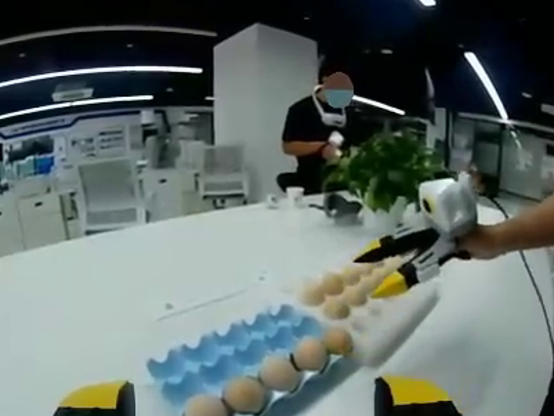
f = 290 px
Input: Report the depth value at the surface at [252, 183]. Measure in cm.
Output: 355.2 cm
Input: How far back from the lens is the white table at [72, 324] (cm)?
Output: 39.3 cm
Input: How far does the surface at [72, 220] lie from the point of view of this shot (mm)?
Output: 2253 mm
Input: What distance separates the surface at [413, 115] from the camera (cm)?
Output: 494.7 cm
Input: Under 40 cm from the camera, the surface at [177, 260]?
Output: No
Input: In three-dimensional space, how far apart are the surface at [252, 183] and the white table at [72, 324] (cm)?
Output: 319.9 cm
